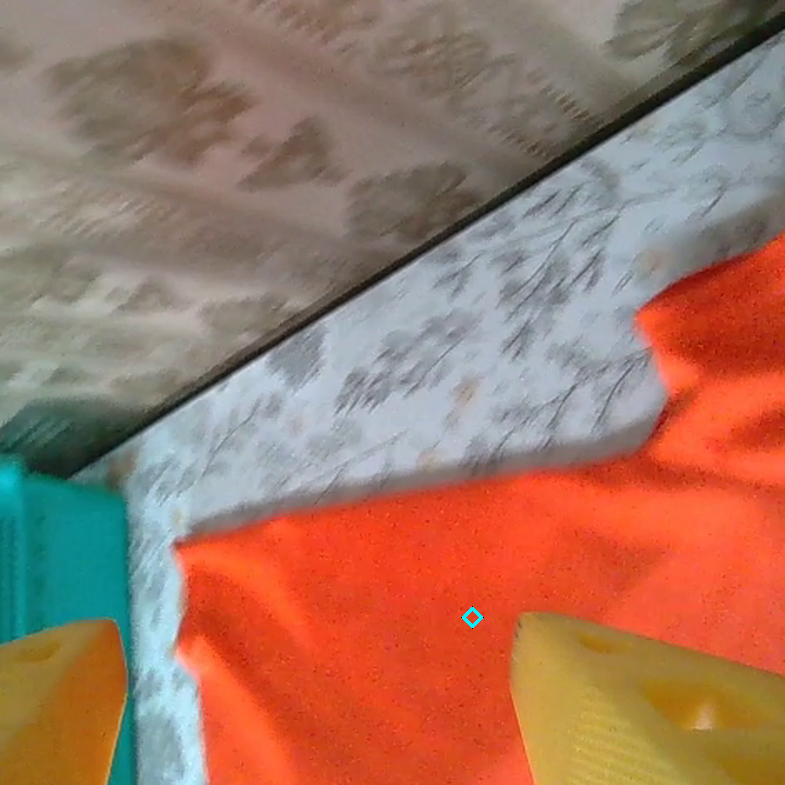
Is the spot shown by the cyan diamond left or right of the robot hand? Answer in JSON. {"result": "right"}
